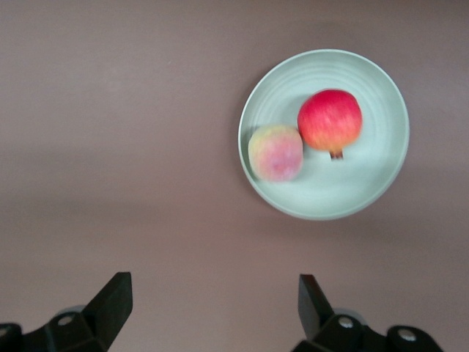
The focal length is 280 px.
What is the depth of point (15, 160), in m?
0.437
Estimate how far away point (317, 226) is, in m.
0.426
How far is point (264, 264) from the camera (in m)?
0.443
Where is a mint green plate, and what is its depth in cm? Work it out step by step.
Position in the image: (330, 190)
Opposite edges: (238, 134), (408, 134)
Apparent span = 408 - 238 = 170 px
True span ~ 22.7 cm
Distance from the camera = focal length * true span / apparent span = 280 * 22.7 / 170 = 37.4 cm
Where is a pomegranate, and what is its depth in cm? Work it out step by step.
Position in the image: (330, 116)
Opposite edges: (302, 104), (358, 136)
Apparent span = sqrt((358 - 302)**2 + (136 - 104)**2) = 64 px
True span ~ 7.8 cm
Distance from the camera = focal length * true span / apparent span = 280 * 7.8 / 64 = 34.1 cm
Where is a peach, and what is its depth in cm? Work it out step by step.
Position in the image: (275, 144)
Opposite edges: (275, 125), (275, 181)
Apparent span = 181 - 125 = 56 px
True span ~ 7.1 cm
Distance from the camera = focal length * true span / apparent span = 280 * 7.1 / 56 = 35.5 cm
